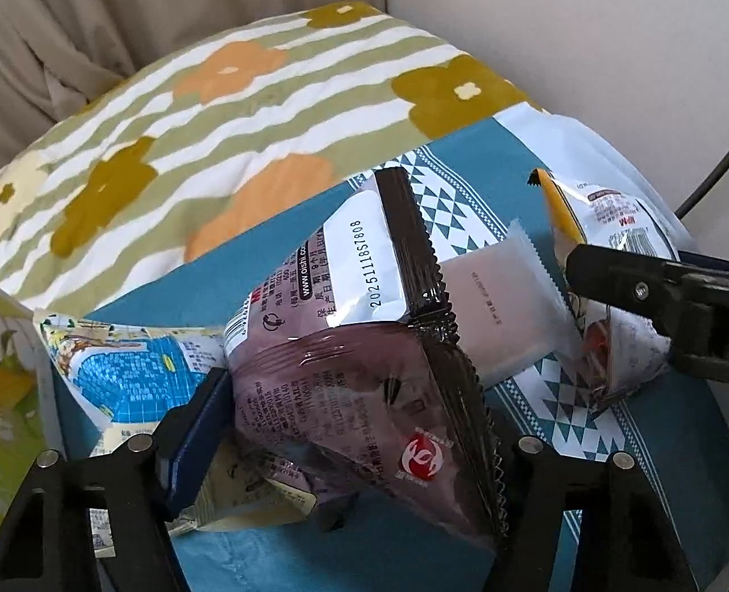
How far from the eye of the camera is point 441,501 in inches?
2.61

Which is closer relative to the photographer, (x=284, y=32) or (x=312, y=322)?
(x=312, y=322)

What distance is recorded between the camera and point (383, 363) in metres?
0.083

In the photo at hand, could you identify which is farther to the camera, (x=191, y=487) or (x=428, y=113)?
(x=428, y=113)

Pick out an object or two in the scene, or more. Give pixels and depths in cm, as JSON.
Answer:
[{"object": "flowered striped cushion", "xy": [223, 109], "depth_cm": 57.2}, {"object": "purple snack bag", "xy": [353, 392], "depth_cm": 8.1}, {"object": "blue-printed packet", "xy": [139, 369], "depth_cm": 10.1}, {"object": "pale flat packet", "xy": [495, 308], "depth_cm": 15.3}]

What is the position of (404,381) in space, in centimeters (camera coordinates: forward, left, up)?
(7.9, -1.0, -2.0)

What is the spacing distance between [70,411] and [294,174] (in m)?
0.416

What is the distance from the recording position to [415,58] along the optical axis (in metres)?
0.598

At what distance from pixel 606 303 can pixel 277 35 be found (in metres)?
0.958

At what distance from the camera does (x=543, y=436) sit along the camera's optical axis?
0.154 meters

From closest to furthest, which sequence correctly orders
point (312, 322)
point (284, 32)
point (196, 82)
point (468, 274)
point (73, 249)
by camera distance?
point (312, 322) → point (468, 274) → point (73, 249) → point (196, 82) → point (284, 32)

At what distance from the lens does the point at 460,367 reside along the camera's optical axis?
78mm

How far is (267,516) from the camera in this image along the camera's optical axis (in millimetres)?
118

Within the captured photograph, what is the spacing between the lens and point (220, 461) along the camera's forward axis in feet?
0.337

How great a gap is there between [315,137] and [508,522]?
554 mm

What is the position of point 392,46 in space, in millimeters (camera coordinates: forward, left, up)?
(629, -74, 553)

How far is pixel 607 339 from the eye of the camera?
0.114 m

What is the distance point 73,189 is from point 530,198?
81.5 centimetres
